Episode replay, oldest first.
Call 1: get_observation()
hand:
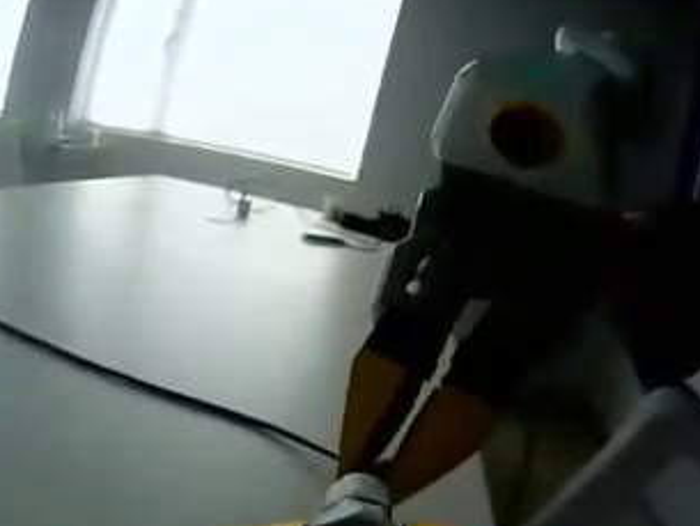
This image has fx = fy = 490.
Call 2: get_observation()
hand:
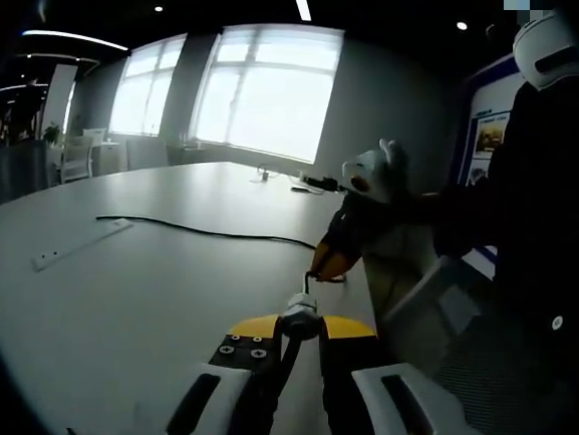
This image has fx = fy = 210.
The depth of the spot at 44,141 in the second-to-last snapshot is 7.0 feet.
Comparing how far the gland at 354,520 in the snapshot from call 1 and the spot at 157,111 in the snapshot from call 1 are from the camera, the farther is the spot at 157,111 in the snapshot from call 1.
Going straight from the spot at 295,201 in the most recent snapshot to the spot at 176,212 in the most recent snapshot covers 2.0 feet.
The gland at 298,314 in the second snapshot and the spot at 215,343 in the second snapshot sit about 0.6 feet from each other.
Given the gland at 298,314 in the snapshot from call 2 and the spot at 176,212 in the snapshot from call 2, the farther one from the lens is the spot at 176,212 in the snapshot from call 2.
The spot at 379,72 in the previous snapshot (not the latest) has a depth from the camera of 7.4 feet.
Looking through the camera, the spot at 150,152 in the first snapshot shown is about 8.2 feet away.
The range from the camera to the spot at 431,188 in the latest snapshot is 6.5 feet.
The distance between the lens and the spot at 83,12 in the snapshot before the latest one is 7.8 feet.
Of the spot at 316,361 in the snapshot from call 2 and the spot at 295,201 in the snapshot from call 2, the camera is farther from the spot at 295,201 in the snapshot from call 2.
